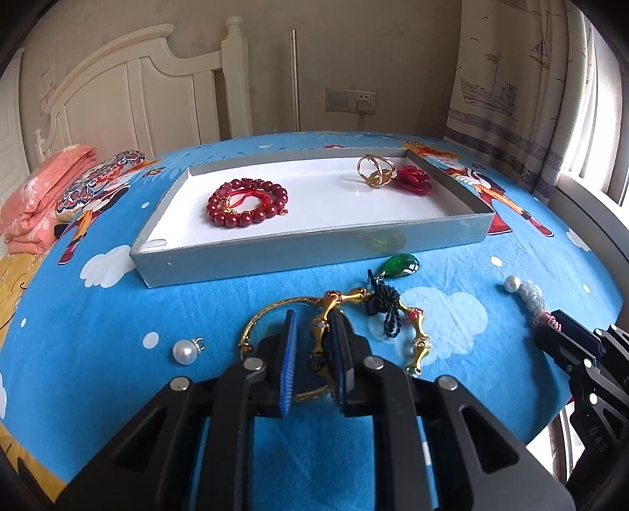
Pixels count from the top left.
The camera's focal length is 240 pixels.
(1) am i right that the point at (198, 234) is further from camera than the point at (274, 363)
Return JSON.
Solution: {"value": true}
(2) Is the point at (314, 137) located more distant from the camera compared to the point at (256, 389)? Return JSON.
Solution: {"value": true}
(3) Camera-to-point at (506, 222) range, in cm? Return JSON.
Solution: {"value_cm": 21.8}
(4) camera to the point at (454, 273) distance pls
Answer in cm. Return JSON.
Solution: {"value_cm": 16.0}
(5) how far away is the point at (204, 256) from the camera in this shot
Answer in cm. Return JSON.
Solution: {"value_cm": 14.1}
